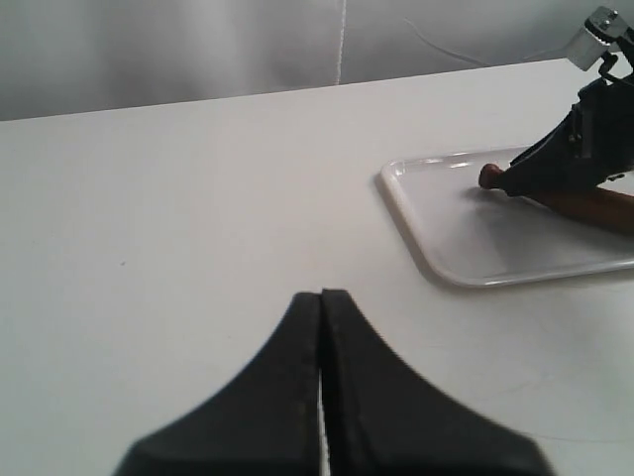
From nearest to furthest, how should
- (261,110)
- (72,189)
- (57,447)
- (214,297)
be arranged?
(57,447) < (214,297) < (72,189) < (261,110)

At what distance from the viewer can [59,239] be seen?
18.52 inches

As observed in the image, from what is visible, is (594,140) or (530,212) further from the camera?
(530,212)

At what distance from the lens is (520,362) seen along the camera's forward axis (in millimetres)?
324

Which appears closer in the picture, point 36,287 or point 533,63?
point 36,287

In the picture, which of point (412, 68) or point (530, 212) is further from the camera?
point (412, 68)

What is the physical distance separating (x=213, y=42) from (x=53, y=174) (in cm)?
25.9

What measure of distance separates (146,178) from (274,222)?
6.56 inches

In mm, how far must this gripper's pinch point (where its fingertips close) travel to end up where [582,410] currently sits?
254

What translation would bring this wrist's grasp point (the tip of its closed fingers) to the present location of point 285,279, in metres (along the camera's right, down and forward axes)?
(-0.026, 0.020, 0.281)

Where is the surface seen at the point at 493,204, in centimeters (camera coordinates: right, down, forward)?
(16.3, -1.0, 44.7)

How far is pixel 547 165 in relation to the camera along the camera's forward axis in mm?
392

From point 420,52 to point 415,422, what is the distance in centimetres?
72.2

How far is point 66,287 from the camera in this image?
1.396ft

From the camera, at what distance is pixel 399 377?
7.7cm

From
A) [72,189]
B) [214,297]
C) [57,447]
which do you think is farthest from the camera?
[72,189]

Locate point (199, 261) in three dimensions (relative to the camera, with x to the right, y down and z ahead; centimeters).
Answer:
(-10.1, 4.0, 42.7)

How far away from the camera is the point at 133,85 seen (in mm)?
672

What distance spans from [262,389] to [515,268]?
13.91 inches

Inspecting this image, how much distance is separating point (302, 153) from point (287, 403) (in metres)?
0.484

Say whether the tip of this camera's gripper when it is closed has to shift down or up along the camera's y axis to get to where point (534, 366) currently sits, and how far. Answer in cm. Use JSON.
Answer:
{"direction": "down", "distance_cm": 6.6}

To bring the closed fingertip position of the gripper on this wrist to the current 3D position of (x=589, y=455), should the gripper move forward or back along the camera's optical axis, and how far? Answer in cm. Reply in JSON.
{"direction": "forward", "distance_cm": 15.7}

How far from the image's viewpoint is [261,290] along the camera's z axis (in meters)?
0.396

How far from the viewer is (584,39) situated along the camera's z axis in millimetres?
329

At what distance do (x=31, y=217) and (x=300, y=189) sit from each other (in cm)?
27.4

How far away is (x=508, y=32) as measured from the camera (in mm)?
725

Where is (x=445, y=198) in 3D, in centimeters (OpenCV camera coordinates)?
(12.2, -1.6, 45.9)
